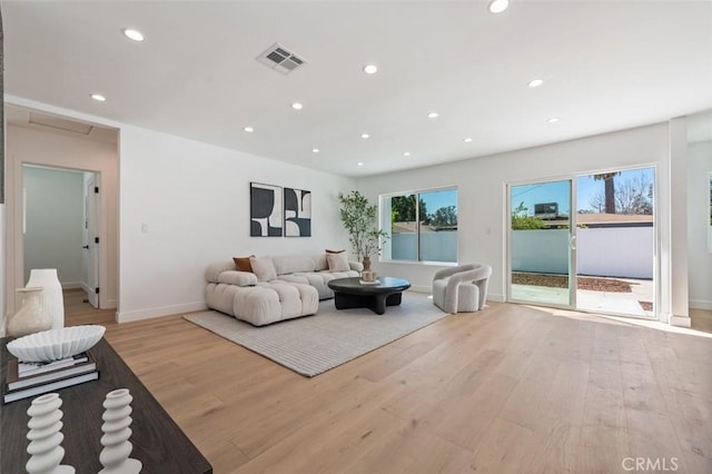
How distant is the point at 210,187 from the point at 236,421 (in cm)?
391

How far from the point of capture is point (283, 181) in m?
5.85

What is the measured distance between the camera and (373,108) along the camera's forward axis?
344 cm

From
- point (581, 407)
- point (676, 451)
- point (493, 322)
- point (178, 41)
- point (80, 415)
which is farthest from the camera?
point (493, 322)

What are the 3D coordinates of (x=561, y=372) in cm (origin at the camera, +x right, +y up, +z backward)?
(168, -111, -243)

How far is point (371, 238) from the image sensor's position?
7.16 m

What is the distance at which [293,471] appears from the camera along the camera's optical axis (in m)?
1.40

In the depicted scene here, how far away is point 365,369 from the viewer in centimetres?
246

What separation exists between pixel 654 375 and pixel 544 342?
0.87m

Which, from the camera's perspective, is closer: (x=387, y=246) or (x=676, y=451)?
(x=676, y=451)

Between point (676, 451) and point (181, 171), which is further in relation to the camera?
point (181, 171)

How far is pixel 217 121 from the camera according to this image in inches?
151

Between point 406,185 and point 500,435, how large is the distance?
5.41m

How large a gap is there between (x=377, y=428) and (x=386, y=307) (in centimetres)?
291

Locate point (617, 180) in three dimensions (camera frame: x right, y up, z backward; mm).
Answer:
(4679, 1003, -5277)

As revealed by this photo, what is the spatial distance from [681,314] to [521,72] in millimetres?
3737

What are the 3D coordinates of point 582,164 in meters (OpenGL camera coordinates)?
(3.44, 1.11, -4.49)

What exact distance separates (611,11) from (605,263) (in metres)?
6.18

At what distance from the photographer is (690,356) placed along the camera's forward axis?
2.74 meters

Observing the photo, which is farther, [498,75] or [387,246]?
[387,246]

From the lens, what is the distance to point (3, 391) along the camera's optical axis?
1.04m

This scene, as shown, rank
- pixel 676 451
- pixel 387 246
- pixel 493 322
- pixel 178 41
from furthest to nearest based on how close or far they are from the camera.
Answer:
pixel 387 246, pixel 493 322, pixel 178 41, pixel 676 451

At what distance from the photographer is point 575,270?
4539 mm
